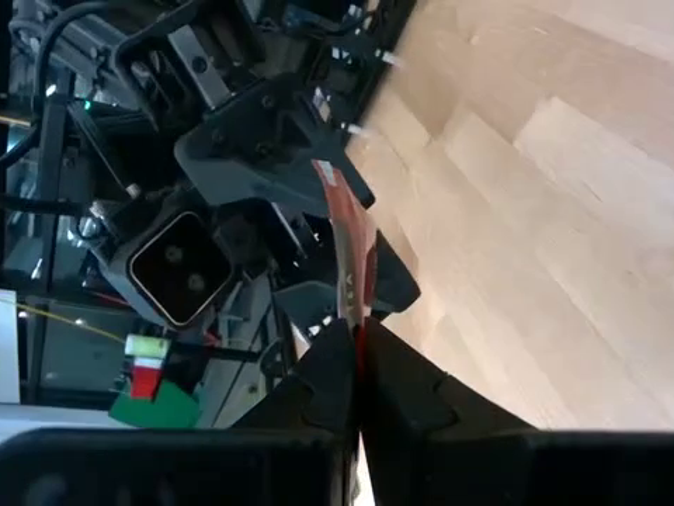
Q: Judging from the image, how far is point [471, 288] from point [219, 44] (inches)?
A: 11.3 in
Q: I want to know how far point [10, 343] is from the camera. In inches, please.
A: 126.3 in
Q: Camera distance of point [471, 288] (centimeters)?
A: 39.2 cm
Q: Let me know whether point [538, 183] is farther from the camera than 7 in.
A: Yes
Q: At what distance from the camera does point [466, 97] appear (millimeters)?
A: 454 mm
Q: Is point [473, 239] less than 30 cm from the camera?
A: No
